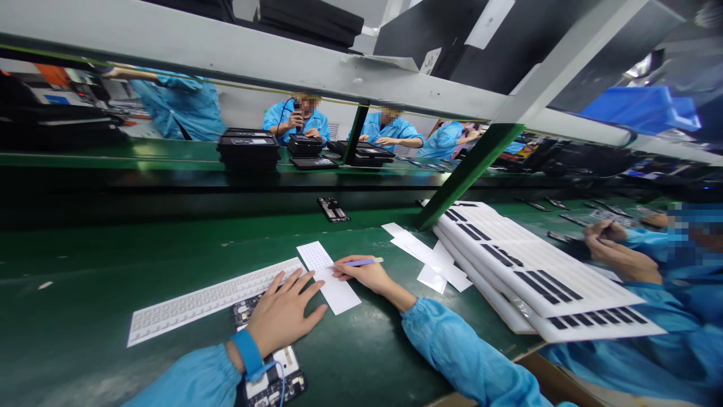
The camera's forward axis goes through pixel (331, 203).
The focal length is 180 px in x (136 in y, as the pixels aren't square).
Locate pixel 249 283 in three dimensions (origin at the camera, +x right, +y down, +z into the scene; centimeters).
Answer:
(-16.1, 20.8, 35.0)

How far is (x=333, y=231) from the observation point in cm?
53.4

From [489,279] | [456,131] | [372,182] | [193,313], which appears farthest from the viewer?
[456,131]

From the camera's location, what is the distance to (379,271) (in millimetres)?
357

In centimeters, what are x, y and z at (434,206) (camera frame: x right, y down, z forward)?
(29.4, 0.9, 50.3)

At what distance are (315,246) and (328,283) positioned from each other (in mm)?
116

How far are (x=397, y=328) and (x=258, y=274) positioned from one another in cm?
29.8

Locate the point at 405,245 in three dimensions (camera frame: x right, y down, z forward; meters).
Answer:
(0.217, 0.157, 0.514)

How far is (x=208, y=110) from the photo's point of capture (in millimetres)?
1106

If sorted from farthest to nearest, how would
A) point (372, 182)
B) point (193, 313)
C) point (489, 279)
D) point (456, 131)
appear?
1. point (456, 131)
2. point (372, 182)
3. point (489, 279)
4. point (193, 313)

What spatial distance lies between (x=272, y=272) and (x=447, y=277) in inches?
16.46

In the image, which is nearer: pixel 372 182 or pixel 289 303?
pixel 289 303

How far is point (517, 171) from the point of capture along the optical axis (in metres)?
1.682

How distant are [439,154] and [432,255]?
178.7 cm

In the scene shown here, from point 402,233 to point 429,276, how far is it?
0.167 meters

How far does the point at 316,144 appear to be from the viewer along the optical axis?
1.031m

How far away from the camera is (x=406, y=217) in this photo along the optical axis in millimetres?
645

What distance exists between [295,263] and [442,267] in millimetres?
375

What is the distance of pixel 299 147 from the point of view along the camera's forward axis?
102.8 cm

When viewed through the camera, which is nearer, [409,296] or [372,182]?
[409,296]

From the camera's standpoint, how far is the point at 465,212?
582 millimetres

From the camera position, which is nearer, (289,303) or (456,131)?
(289,303)

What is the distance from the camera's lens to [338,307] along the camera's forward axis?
333 millimetres
